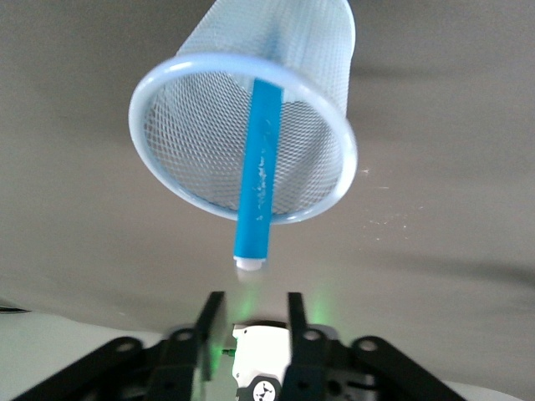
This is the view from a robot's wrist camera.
Any meshed blue cup in view? True or false?
true
